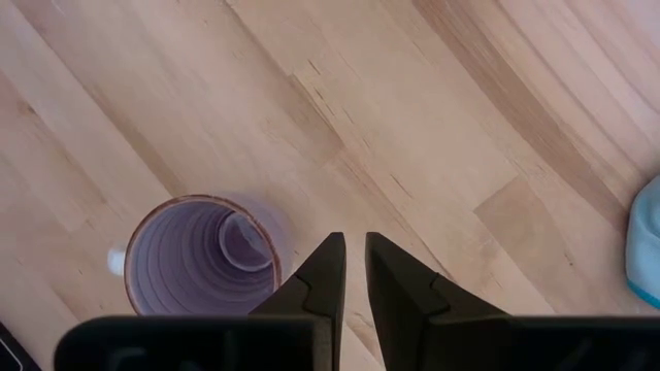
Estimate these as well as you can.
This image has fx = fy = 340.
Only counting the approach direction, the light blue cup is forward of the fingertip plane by 13 centimeters.
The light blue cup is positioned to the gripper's right.
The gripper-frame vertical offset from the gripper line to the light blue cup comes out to 8 centimeters down.
